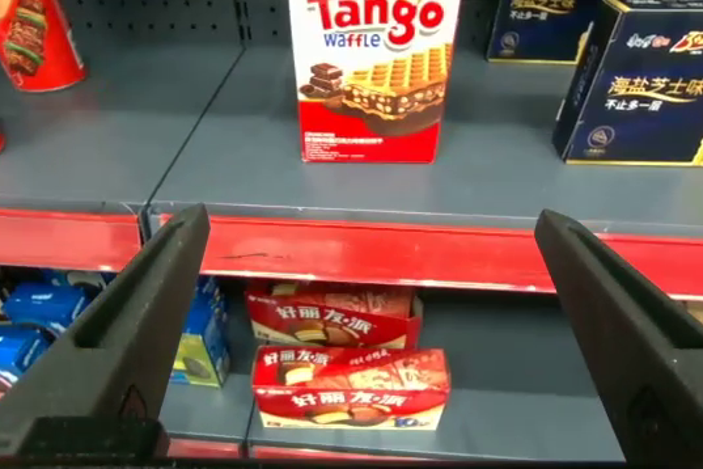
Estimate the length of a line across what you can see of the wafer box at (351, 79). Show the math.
Real size ≈ 9.8 cm
Edge pixels: (296, 79), (447, 79)
Size in the image = 447 - 296 = 151 px
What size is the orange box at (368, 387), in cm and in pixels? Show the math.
Real size ≈ 23.6 cm
Edge pixels: (253, 386), (449, 389)
Size in the image = √((449 - 253)² + (389 - 386)²) = 196 px
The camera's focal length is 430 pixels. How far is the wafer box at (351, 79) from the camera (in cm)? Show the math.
Distance = focal length × real size / size in the image = 430 × 9.8 / 151 = 27.9 cm
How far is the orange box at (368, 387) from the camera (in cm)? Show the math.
Distance = focal length × real size / size in the image = 430 × 23.6 / 196 = 51.8 cm
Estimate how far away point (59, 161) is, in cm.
33.0
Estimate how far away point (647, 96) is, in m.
0.283
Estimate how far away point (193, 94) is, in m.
0.411
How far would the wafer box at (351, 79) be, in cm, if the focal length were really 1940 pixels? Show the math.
Distance = focal length × real size / size in the image = 1940 × 9.8 / 151 = 125.9 cm
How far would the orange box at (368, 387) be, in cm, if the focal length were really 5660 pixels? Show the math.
Distance = focal length × real size / size in the image = 5660 × 23.6 / 196 = 681.5 cm
